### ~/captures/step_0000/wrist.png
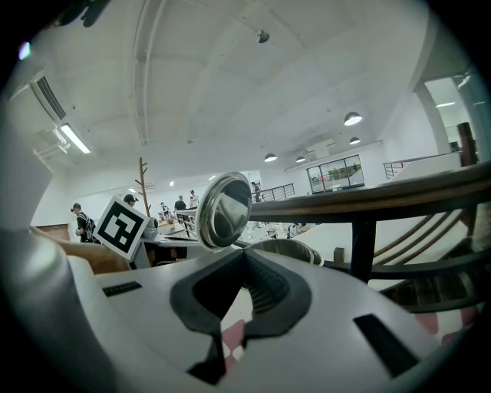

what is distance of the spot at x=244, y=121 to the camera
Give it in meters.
approximately 3.42 meters

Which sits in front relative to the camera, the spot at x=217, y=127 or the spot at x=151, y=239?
the spot at x=151, y=239

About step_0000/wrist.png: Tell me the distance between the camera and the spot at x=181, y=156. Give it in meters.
approximately 3.83 meters

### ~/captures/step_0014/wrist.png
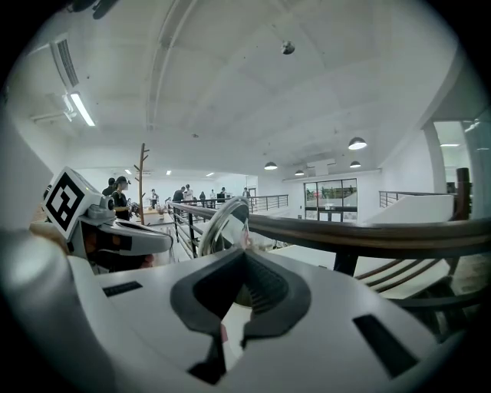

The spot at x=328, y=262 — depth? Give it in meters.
approximately 1.41 meters

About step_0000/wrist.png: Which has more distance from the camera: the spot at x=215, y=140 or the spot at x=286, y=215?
the spot at x=215, y=140

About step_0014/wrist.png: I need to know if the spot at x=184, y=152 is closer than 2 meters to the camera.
no

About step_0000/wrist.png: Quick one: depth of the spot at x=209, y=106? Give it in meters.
approximately 2.54 meters

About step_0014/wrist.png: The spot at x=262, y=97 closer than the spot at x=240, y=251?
no

